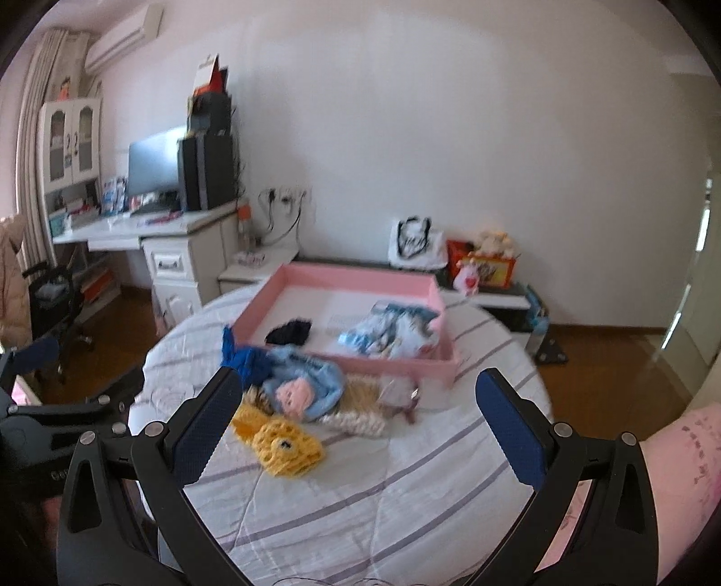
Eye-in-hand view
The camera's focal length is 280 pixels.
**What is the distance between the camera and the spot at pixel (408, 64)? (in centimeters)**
102.3

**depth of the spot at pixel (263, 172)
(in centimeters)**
137.1

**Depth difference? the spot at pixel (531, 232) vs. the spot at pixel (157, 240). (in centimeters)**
33.1

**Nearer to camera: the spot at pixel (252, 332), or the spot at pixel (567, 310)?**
spot at pixel (252, 332)

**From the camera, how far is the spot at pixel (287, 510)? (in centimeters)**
18.3

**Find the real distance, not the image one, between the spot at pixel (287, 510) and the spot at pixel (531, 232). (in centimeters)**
166.6

